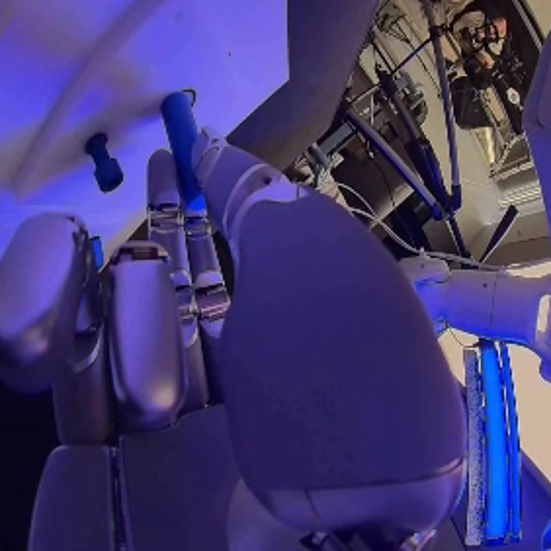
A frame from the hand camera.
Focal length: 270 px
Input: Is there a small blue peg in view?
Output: yes
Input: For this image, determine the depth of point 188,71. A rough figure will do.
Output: Around 12 cm.
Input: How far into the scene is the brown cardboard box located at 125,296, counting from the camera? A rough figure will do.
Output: I can't tell, because I don't see any brown cardboard box.
